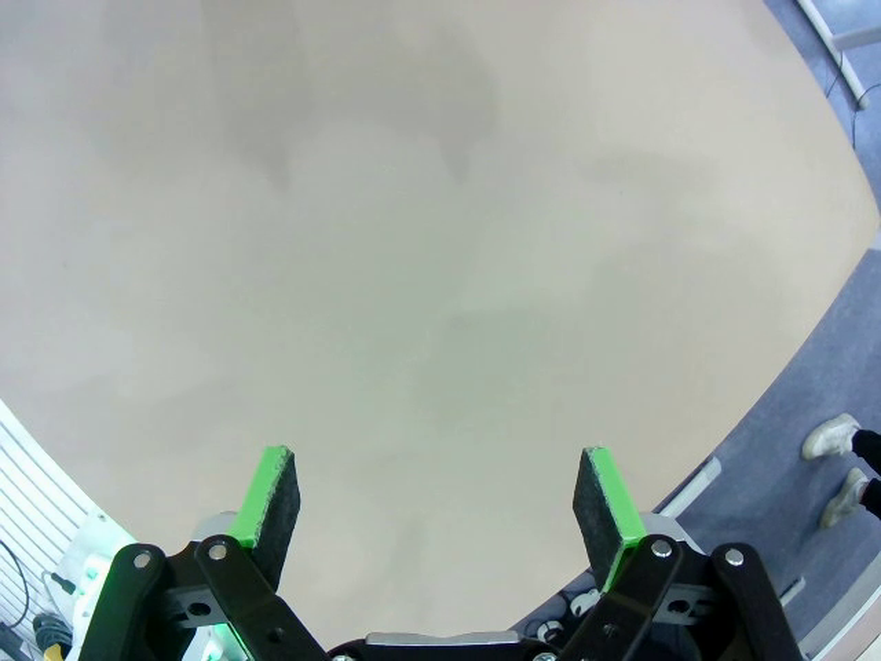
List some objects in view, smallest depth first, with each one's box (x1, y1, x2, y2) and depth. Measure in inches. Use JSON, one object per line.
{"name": "white shoe", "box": [803, 413, 860, 460], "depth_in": 51.7}
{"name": "white shoe", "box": [820, 468, 869, 529], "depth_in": 55.7}

